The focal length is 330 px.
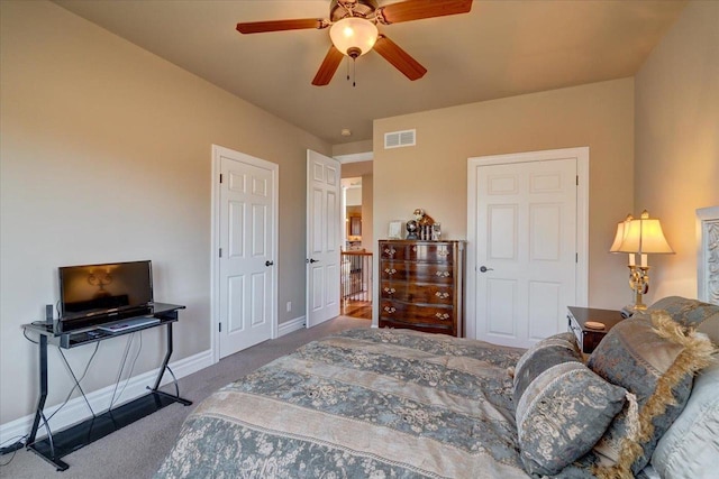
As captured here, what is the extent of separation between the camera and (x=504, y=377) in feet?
4.77

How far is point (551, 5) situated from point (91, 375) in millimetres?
4078

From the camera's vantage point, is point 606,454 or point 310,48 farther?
point 310,48

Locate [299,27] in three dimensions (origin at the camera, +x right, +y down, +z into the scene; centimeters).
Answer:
(-35, -123, 188)

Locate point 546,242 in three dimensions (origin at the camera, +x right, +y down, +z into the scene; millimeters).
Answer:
(1975, 36, 3441)

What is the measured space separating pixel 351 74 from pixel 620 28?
2.10m

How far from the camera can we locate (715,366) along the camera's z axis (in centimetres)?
86

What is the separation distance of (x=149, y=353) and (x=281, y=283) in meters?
1.70

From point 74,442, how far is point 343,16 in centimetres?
309

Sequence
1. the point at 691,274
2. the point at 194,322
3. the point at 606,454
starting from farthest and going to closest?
the point at 194,322 → the point at 691,274 → the point at 606,454

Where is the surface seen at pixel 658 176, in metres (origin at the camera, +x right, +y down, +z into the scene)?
(2.37, -0.50, 2.58)

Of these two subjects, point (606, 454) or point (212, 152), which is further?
point (212, 152)

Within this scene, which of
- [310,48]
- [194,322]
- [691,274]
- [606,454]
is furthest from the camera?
[194,322]

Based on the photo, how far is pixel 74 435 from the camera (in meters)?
2.09

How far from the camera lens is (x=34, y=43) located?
2070 mm

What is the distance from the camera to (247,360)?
132 inches

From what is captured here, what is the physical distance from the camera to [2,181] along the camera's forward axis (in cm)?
194

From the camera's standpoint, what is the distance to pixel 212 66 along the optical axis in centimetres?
292

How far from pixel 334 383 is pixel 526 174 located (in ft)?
10.3

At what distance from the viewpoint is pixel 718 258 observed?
1.69 m

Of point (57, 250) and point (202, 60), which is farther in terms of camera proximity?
point (202, 60)

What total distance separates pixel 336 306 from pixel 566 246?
325cm

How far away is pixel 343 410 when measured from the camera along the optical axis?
117 centimetres
